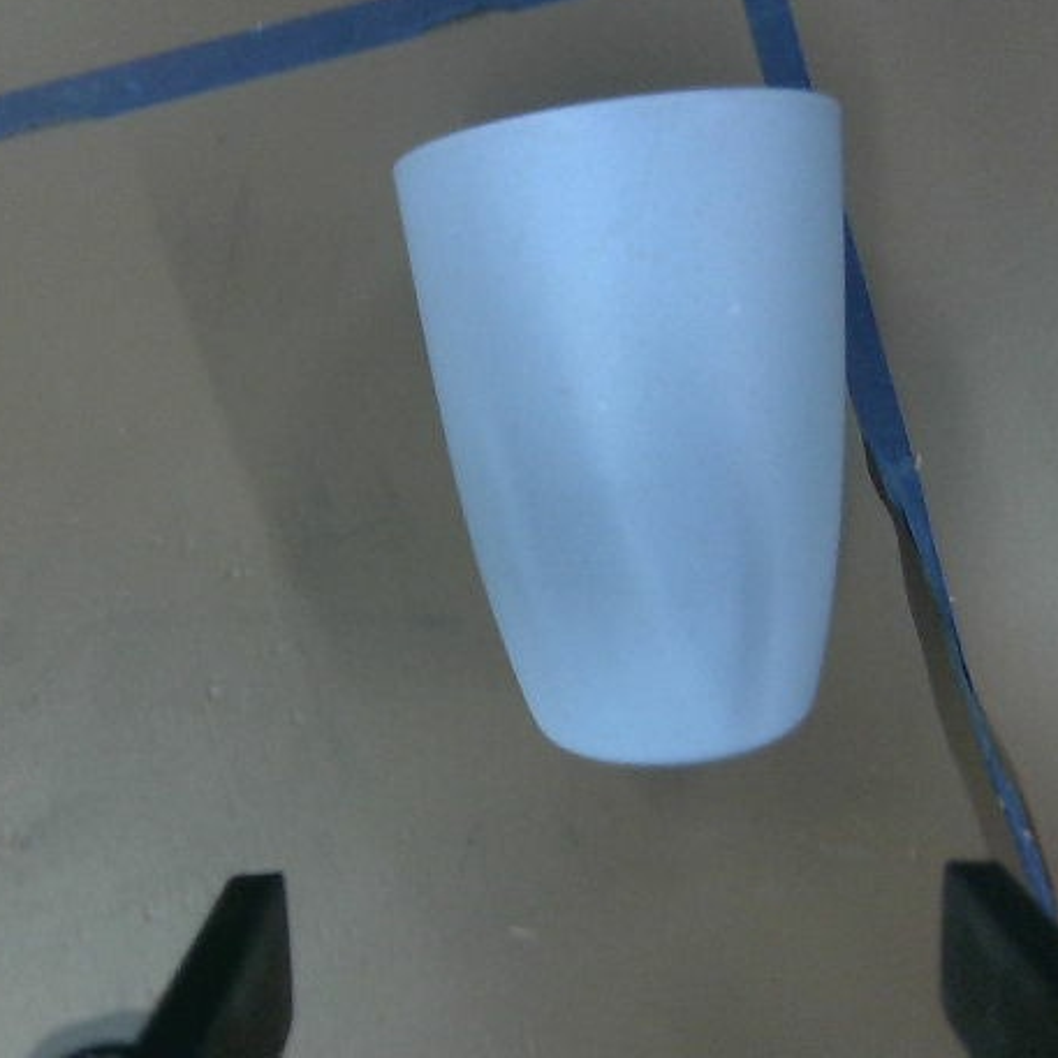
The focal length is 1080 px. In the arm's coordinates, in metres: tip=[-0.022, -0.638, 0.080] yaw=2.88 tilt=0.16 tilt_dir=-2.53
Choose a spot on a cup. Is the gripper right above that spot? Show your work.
Cup: at (628, 410)
Where the gripper would land: (549, 775)
Gap right in the image ≈ 0.007 m
Gap up in the image ≈ 0.074 m
Image right, in the arm's axes = (cos(yaw), sin(yaw)) = (cos(2.88), sin(2.88)) = (-0.966, 0.259)
Image up, in the arm's axes = (-sin(yaw), cos(yaw)) = (-0.259, -0.966)
Move = gap right * image right + gap up * image up = 0.007 * (-0.966, 0.259) + 0.074 * (-0.259, -0.966) = (-0.026, -0.070) m
Goal = tip + move = (-0.022, -0.638) + (-0.026, -0.070) = (-0.048, -0.708) m
Distance to move = sqrt((-0.026)^2 + (-0.070)^2) = 0.075 m
Lined up (within 0.02 m)? 0.075 >= 0.02, so no
